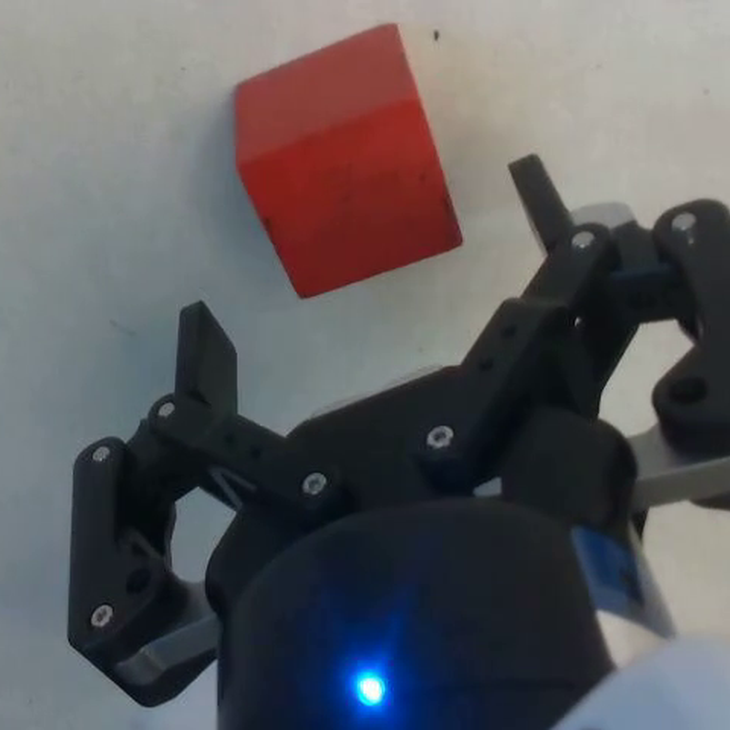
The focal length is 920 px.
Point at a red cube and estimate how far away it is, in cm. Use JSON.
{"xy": [342, 157], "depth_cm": 24.0}
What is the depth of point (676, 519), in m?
0.409
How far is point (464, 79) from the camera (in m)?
0.278
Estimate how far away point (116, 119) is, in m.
0.285
